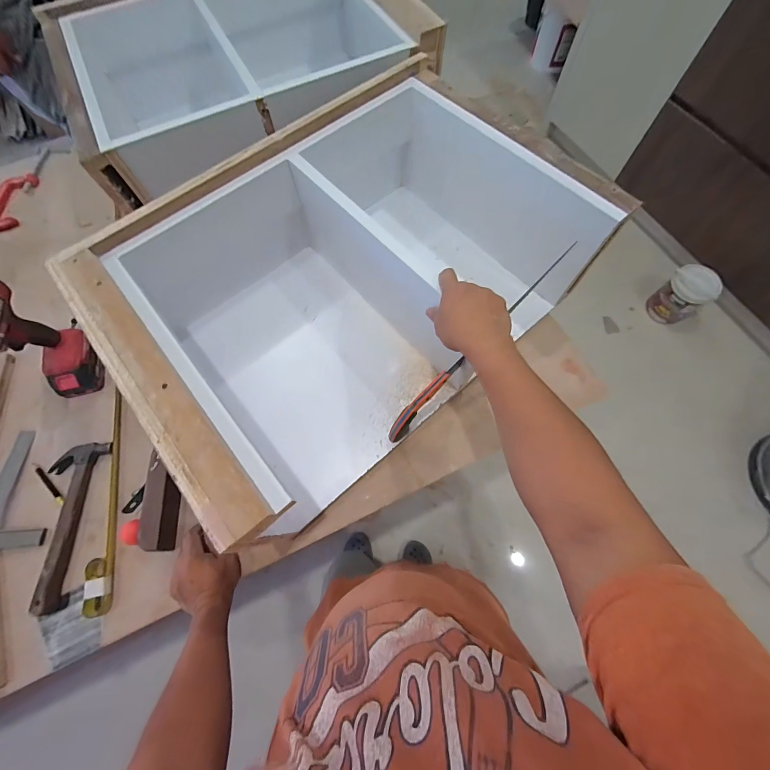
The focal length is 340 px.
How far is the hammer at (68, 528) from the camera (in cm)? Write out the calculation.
Edges: (85, 444), (34, 617)
Actual size across the line of sight ≈ 30.0 cm
Size in pixels = √((85 − 34)² + (617 − 444)²) = 180 px
Distance from the camera = focal length × actual size / size in pixels = 340 × 30.0 / 180 = 56.7 cm
